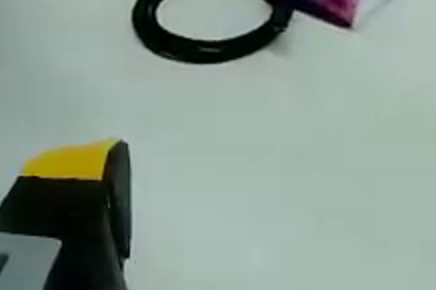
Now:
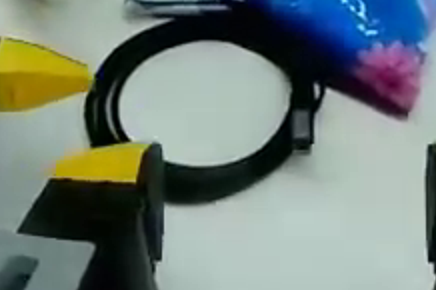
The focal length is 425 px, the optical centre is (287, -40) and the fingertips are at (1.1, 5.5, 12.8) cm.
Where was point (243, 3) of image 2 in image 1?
out of view
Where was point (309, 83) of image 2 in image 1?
[282, 8]
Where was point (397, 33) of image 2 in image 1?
out of view
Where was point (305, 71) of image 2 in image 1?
out of view
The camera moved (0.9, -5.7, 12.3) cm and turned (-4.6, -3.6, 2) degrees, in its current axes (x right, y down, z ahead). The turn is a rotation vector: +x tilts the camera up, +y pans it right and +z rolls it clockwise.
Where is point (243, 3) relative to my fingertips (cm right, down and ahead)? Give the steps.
In image 1: out of view, so can't triangulate
Estimated depth ≈ 27.3 cm
Right of the camera = (x - centre x) × depth / focal length = (243 - 287) × 27.3 / 425 = -2.8 cm
Down from the camera = (y - centre y) × depth / focal length = (3 - (-40)) × 27.3 / 425 = 2.8 cm
Offset = (right, down, depth) - fingertips = (-2.8, 2.8, 27.3) - (1.1, 5.5, 12.8) = (-3.9, -2.7, 14.5) cm
Between the fingers? no
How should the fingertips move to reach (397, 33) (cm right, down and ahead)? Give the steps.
In image 1: out of view, so can't triangulate
Estimated depth ≈ 20.9 cm
Right of the camera = (x - centre x) × depth / focal length = (397 - 287) × 20.9 / 425 = 5.4 cm
Down from the camera = (y - centre y) × depth / focal length = (33 - (-40)) × 20.9 / 425 = 3.6 cm
Offset = (right, down, depth) - fingertips = (5.4, 3.6, 20.9) - (1.1, 5.5, 12.8) = (4.3, -1.9, 8.1) cm
Between the fingers? no
